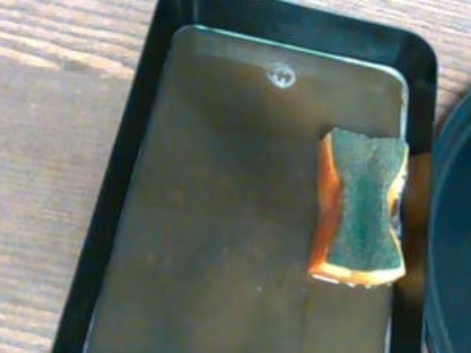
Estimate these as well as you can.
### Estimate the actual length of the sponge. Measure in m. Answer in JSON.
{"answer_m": 0.092}

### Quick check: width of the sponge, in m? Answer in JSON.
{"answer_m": 0.048}

